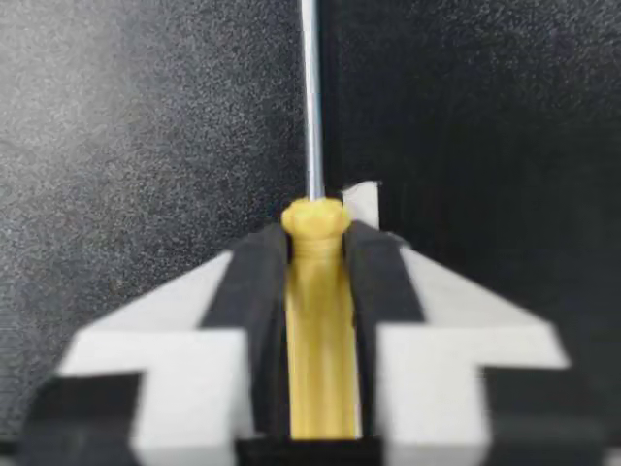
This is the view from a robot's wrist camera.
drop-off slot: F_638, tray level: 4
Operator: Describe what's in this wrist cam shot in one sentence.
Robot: A screwdriver with a yellow handle and a thin metal shaft lies on a dark speckled surface, with black and white checkered gripper fingers on either side of the handle.
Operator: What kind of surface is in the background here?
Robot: Dark, speckled flat surface
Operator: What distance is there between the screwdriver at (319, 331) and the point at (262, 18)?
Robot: Roughly 8.3 cm.
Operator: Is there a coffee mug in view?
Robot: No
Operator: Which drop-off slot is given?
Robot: F_638
